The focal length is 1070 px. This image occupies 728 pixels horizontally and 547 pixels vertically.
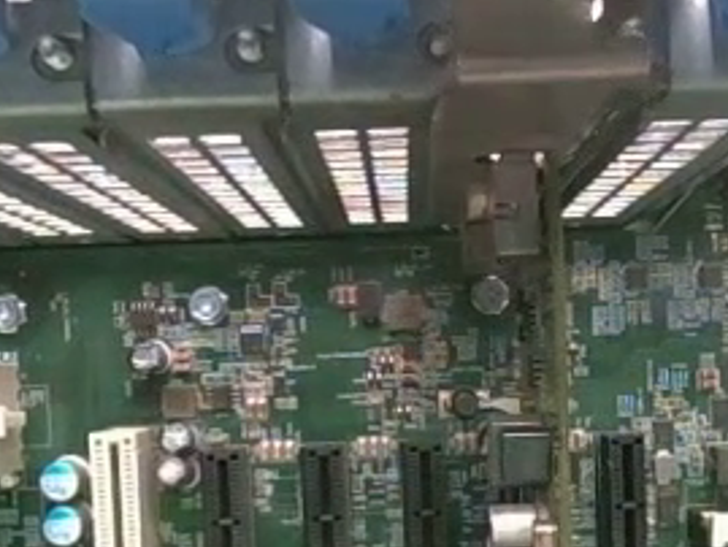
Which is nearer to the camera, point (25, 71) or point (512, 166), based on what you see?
point (25, 71)

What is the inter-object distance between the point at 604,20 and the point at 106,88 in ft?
0.18

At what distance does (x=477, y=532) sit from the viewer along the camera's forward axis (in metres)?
0.22

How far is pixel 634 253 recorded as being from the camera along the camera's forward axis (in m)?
0.23

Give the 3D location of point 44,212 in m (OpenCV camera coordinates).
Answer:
(-0.054, -0.010, 0.188)

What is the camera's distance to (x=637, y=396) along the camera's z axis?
221 mm

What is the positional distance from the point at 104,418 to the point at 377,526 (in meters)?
0.06

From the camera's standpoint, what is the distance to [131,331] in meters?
0.23

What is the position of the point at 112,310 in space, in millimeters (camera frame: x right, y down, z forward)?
(-52, 8, 229)

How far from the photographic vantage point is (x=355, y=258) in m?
0.23

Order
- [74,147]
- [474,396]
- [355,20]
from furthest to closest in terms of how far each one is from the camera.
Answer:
[474,396], [74,147], [355,20]

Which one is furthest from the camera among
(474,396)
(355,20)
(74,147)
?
(474,396)

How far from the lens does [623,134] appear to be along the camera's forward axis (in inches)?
5.43

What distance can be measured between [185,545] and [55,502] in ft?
0.09

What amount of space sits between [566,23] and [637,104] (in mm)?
15

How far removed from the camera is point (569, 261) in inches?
8.86

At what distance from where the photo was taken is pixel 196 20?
4.38 inches

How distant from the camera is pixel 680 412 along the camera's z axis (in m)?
0.22

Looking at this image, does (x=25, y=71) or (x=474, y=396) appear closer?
(x=25, y=71)

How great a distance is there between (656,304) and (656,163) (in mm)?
73

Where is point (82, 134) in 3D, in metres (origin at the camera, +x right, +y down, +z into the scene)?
(-0.032, -0.016, 0.129)
